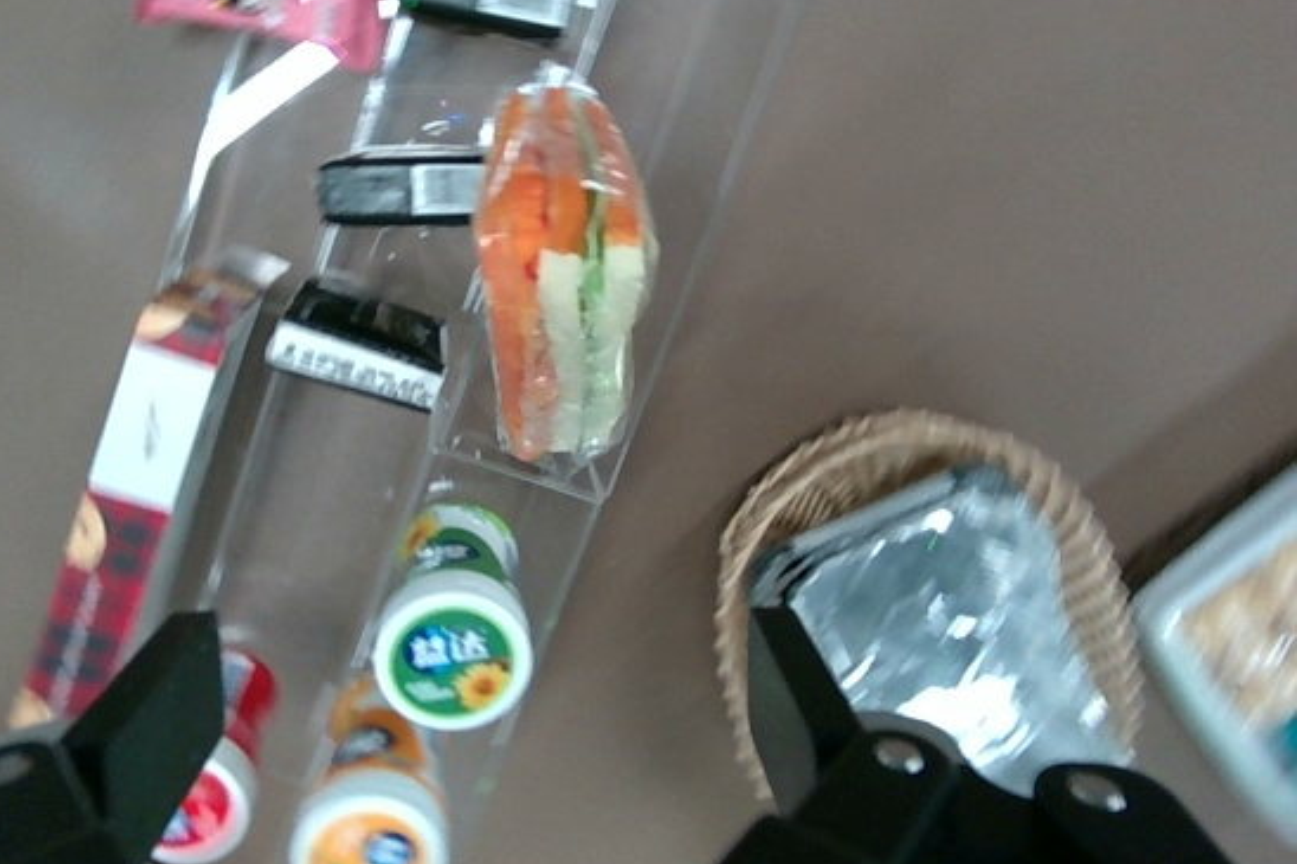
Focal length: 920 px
Q: What gripper opening do I need for the sandwich?
A: 5.6 cm
Q: What would a ruler say the sandwich is, lengthwise?
A: 15.5 cm
Q: Depth to the sandwich, please.
A: 27.5 cm
